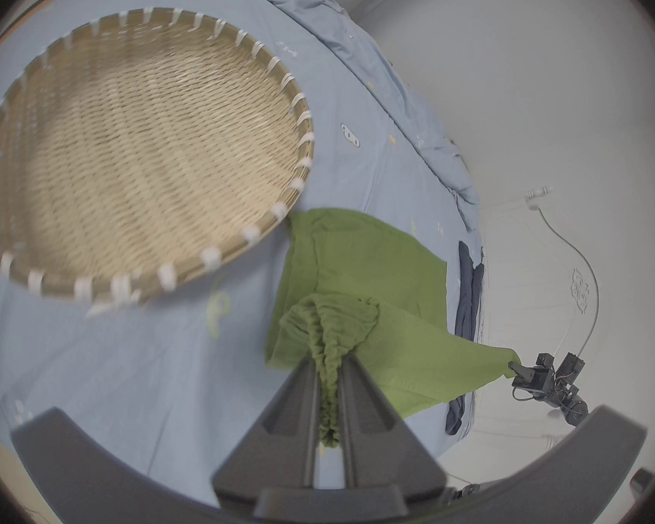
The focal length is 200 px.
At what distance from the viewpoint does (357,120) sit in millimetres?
354

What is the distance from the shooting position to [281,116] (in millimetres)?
170

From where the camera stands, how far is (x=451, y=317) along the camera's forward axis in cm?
54.0

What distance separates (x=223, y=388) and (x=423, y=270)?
0.406 metres

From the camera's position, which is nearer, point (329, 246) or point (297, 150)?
point (297, 150)

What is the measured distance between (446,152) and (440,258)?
0.460m

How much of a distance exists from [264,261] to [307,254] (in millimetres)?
46

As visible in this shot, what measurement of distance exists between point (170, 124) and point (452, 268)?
75.5 centimetres

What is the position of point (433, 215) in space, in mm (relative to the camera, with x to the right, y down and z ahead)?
(324, -139, 545)

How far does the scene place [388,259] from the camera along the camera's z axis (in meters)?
0.314

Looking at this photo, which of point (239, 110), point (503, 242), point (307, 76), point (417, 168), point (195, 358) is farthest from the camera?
point (503, 242)

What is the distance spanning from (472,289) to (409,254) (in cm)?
61.9

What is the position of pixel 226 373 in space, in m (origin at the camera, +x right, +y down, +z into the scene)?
(-0.092, 0.102, 0.154)

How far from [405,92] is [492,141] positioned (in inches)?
52.50

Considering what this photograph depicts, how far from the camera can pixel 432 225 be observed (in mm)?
521

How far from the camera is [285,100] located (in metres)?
0.161

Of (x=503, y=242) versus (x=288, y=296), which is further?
(x=503, y=242)

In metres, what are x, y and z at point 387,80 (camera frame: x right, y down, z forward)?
(0.186, -0.558, 0.449)

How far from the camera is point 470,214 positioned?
32.09 inches

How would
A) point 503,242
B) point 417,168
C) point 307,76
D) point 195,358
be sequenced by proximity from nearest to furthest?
point 195,358 → point 307,76 → point 417,168 → point 503,242

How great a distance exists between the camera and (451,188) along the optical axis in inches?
29.09

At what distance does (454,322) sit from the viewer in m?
0.552
